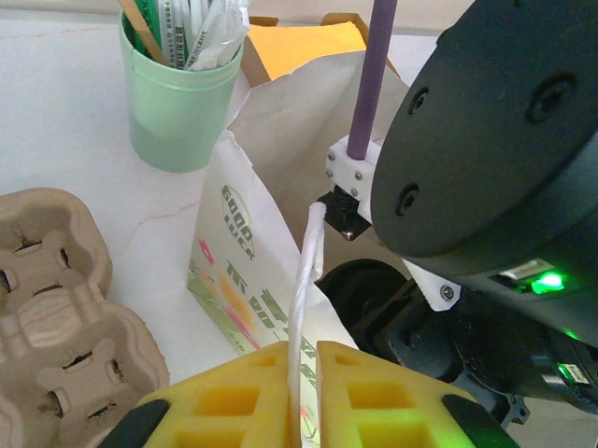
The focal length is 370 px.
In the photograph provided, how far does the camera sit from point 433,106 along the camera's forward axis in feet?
0.245

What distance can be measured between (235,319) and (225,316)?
0.108 feet

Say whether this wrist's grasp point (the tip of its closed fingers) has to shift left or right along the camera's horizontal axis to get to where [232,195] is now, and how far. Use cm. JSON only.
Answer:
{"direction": "left", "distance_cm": 3.2}

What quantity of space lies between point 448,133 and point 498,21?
0.070 feet

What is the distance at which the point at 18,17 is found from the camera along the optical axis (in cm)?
44.7

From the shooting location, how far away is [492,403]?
0.485 feet

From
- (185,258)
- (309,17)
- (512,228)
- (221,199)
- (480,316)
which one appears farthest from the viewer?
(309,17)

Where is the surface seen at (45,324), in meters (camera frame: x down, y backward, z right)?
(0.072, -0.259, -0.181)

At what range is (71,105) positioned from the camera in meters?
0.420

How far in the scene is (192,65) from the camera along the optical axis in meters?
0.300

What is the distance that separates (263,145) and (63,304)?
0.193m

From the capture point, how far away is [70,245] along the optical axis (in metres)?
0.304

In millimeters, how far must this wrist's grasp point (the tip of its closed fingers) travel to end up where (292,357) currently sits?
15

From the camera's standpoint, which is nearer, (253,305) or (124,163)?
(253,305)

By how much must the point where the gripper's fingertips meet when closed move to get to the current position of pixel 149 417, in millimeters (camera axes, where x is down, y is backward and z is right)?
(-3, 35, -26)

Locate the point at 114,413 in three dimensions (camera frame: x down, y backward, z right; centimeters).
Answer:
(14.5, -27.7, -14.1)

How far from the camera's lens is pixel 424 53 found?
27.59 inches

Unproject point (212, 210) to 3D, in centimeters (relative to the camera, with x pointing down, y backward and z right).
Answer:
(-0.7, -19.8, -4.7)

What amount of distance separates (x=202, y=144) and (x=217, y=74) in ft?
0.334

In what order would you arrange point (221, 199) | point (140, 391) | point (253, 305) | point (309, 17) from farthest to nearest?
point (309, 17)
point (140, 391)
point (253, 305)
point (221, 199)

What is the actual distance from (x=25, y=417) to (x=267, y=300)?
0.628 ft

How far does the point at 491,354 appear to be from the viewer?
134 mm

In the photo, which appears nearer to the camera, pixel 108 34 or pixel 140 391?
pixel 140 391

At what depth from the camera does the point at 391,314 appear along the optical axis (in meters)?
0.156

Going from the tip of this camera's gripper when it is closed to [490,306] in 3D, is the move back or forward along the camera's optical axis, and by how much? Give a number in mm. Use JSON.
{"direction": "forward", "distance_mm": 38}

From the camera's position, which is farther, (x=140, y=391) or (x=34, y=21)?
(x=34, y=21)

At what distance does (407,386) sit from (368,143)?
0.306 feet
